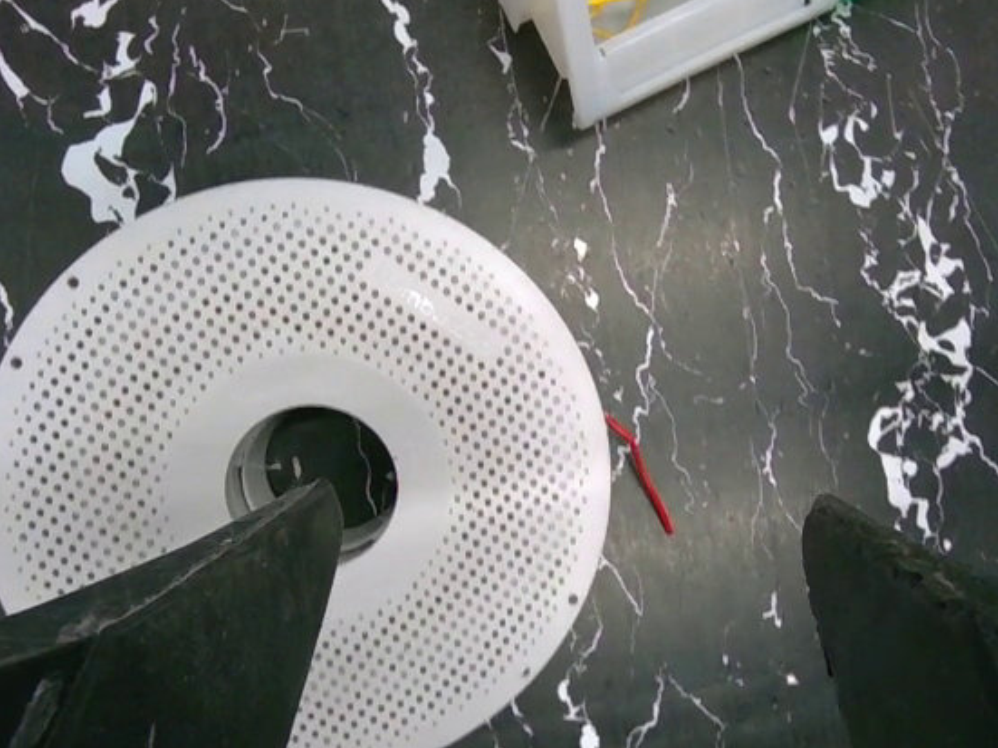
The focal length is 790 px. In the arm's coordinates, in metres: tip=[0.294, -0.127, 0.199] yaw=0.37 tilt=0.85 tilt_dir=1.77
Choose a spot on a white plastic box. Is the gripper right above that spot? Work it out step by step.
White plastic box: at (729, 6)
Spot straight below the gripper: (505, 444)
Offset right in the picture ≈ 0.086 m
Offset up in the picture ≈ 0.163 m
Picture right, in the arm's axes = (cos(yaw), sin(yaw)) = (cos(0.37), sin(0.37)) = (0.932, 0.362)
Picture up, in the arm's axes = (-sin(yaw), cos(yaw)) = (-0.362, 0.932)
Move = offset right × picture right + offset up × picture up = 0.086 × (0.932, 0.362) + 0.163 × (-0.362, 0.932) = (0.021, 0.183) m
Goal = tip + move = (0.294, -0.127) + (0.021, 0.183) = (0.315, 0.056) m
Distance to move = √(0.021² + 0.183²) = 0.184 m
Lined up (within 0.02 m)? 0.184 ≥ 0.02, so no
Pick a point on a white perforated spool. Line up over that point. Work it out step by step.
White perforated spool: at (290, 292)
Spot straight below the gripper: (505, 444)
Offset right in the picture ≈ -0.069 m
Offset up in the picture ≈ 0.049 m
Picture right, in the arm's axes = (cos(yaw), sin(yaw)) = (cos(0.37), sin(0.37)) = (0.932, 0.362)
Picture up, in the arm's axes = (-sin(yaw), cos(yaw)) = (-0.362, 0.932)
Move = offset right × picture right + offset up × picture up = -0.069 × (0.932, 0.362) + 0.049 × (-0.362, 0.932) = (-0.082, 0.021) m
Goal = tip + move = (0.294, -0.127) + (-0.082, 0.021) = (0.212, -0.106) m
Distance to move = √((-0.082)² + 0.021²) = 0.085 m
Lined up to begin with (within 0.02 m)? 0.085 ≥ 0.02, so no
